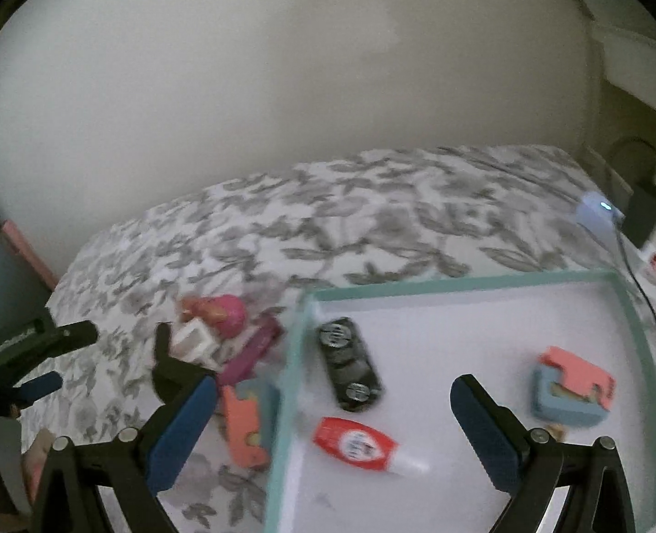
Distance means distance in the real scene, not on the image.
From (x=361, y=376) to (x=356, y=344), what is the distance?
2.3 cm

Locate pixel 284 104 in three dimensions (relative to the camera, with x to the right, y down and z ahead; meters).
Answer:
(-0.074, -0.282, 0.428)

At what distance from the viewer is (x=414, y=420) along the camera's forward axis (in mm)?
162

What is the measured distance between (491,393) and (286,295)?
0.200 meters

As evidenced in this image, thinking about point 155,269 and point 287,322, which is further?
point 155,269

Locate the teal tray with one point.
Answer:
[633,331]

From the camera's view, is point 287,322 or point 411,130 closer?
point 287,322

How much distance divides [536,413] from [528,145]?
17.16 inches

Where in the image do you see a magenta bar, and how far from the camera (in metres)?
[252,352], 0.228 metres

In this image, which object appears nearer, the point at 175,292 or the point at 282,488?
the point at 282,488

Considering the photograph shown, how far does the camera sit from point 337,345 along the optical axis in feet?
0.613

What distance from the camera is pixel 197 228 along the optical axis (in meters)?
0.422

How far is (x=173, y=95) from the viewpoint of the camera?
1.367 ft

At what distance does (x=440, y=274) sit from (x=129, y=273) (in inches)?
18.88

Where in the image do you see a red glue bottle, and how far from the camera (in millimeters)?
(356, 443), 144 millimeters

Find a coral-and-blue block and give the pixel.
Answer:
(571, 392)

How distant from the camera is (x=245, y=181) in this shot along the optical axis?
48.4 centimetres

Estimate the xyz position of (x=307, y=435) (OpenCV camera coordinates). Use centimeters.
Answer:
(-1.5, 11.8, 17.3)

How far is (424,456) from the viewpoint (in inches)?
5.63

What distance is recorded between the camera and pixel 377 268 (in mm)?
264

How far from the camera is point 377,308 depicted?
0.745ft
